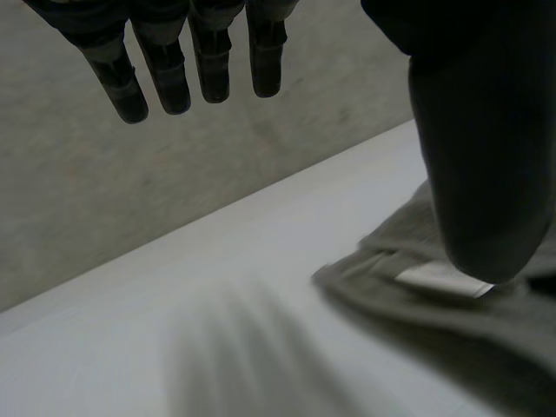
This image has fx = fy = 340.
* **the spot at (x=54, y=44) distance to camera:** 51 cm
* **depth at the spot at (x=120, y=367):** 29 cm
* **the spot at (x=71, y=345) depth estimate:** 35 cm
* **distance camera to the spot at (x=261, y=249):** 41 cm
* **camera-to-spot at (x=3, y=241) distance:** 53 cm
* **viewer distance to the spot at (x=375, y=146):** 68 cm
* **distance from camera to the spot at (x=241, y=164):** 66 cm
